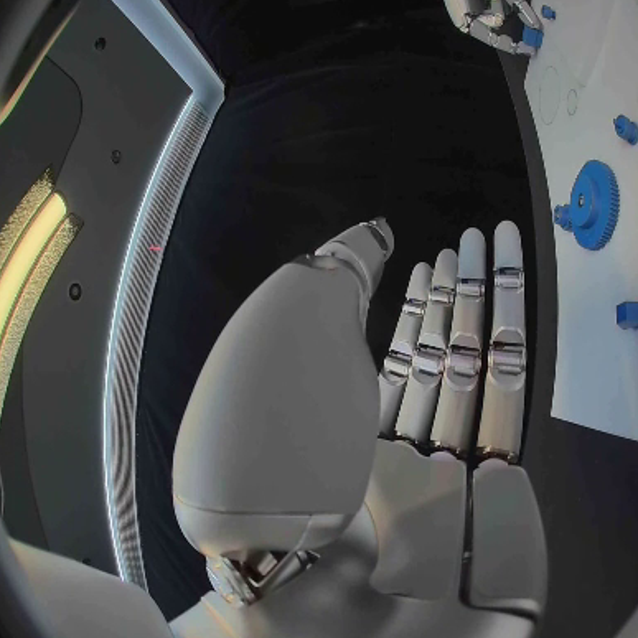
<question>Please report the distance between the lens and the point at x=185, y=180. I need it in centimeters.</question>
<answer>134.0 cm</answer>
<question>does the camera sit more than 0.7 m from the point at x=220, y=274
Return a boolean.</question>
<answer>True</answer>
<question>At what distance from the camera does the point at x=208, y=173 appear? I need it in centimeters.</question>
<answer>117.5 cm</answer>
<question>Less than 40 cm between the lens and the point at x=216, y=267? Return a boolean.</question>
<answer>False</answer>
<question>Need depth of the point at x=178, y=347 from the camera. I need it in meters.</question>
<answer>1.012 m</answer>
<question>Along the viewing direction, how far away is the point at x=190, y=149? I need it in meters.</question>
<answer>1.335 m</answer>
